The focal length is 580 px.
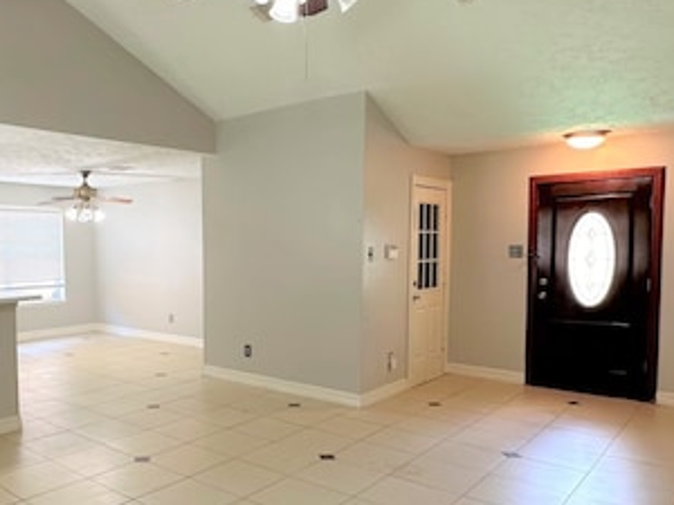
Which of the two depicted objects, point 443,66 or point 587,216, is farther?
point 587,216

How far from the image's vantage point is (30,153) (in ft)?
17.9

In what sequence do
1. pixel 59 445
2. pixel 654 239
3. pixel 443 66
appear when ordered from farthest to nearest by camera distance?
pixel 654 239, pixel 443 66, pixel 59 445

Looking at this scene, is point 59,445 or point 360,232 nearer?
point 59,445

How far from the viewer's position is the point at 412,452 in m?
4.30

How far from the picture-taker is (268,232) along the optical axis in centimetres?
582

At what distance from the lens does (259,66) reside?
510cm

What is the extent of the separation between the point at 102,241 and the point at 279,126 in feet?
16.1

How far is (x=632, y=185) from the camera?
629 centimetres

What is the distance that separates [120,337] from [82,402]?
3.78 meters

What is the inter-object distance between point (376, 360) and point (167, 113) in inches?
122

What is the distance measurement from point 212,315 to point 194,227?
2.41 m

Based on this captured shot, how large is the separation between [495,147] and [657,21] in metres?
2.35

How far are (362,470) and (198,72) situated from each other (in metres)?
3.70

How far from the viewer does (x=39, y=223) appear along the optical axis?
27.8 feet

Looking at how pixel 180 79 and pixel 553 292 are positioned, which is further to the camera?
pixel 553 292

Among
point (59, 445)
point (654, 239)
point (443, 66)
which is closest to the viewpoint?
point (59, 445)

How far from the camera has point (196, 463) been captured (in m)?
3.74

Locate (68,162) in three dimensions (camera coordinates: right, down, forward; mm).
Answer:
(-3094, -1050, 6215)

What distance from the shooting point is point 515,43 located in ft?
14.9

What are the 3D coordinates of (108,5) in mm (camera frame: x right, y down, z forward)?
(-1864, -2012, 4518)

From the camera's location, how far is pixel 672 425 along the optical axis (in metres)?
5.46

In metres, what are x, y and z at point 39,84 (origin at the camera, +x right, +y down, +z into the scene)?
(-2.37, -1.36, 4.27)
